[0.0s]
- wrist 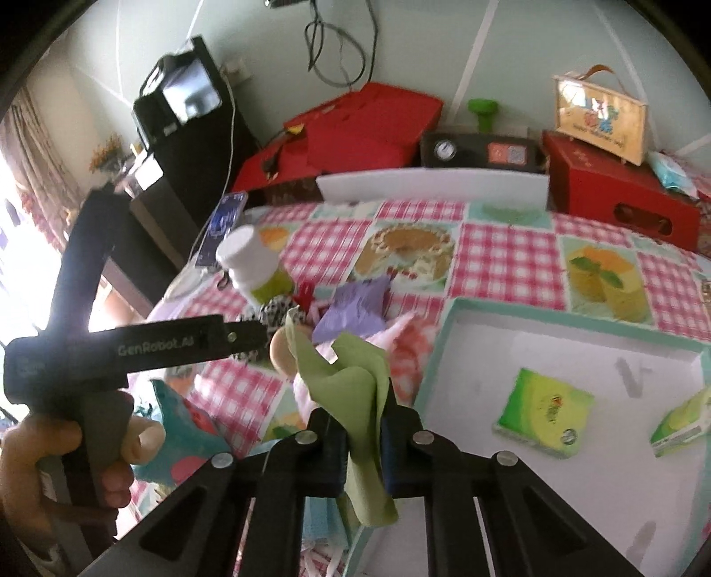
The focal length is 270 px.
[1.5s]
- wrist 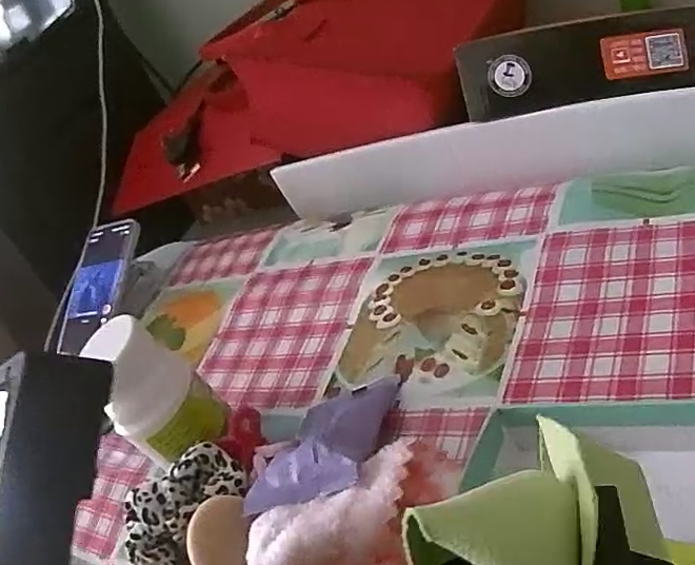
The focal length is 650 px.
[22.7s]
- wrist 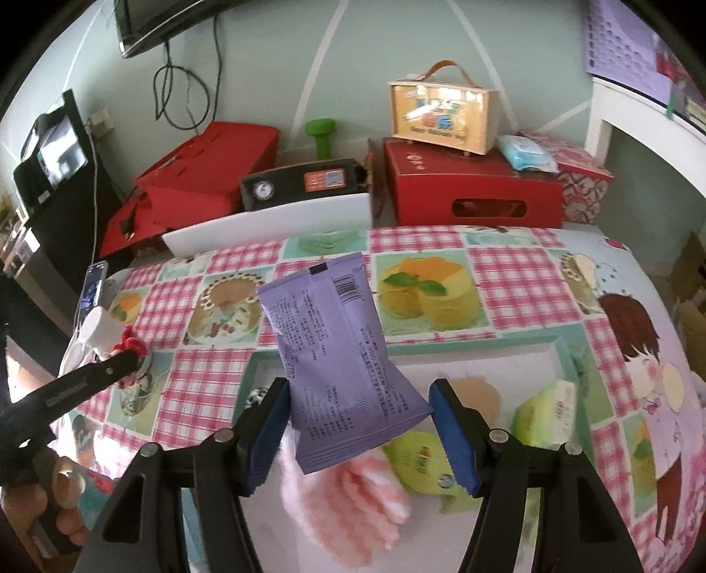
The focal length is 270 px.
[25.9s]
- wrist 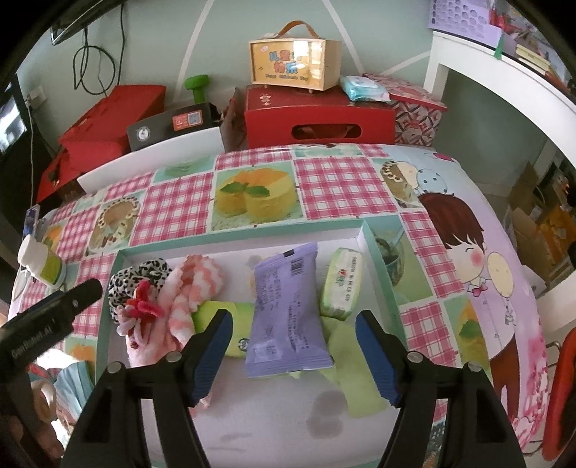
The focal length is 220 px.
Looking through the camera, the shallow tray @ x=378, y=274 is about 20 cm away.
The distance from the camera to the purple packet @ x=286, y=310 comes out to 15 cm.
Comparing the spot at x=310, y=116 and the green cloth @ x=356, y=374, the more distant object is the spot at x=310, y=116.
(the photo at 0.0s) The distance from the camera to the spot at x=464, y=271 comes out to 27 cm.
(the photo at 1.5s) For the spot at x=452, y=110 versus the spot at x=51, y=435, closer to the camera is the spot at x=51, y=435.
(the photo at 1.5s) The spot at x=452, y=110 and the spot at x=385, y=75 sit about 6 cm from each other.
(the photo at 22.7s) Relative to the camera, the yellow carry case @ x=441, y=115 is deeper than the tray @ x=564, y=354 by 20 cm.
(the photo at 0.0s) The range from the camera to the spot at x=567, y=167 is 29 cm.
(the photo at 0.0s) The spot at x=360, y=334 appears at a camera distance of 21 cm.
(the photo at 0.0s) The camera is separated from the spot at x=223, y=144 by 59 cm.
